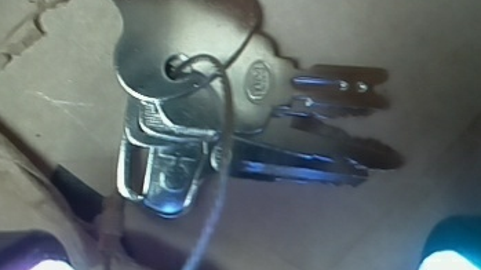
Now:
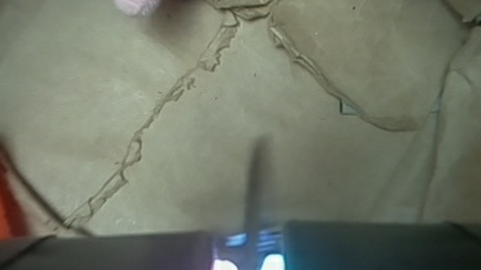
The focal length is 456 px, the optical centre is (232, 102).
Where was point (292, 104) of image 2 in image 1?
out of view
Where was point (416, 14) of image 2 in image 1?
out of view
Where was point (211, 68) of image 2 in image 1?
out of view
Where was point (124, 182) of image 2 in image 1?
[41, 34]
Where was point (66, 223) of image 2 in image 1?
out of view
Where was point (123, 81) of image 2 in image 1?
out of view
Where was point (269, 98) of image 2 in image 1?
out of view
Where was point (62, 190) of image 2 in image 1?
out of view
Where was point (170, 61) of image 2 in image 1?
out of view
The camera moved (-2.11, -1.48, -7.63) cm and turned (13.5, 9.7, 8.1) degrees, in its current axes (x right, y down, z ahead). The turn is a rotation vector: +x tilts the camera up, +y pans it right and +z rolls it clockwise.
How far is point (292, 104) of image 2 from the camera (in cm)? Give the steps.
Same point in image 1: out of view, so can't triangulate
Estimated depth: about 18.1 cm
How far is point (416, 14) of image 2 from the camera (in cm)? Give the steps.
Same point in image 1: out of view, so can't triangulate
Estimated depth: about 18.4 cm
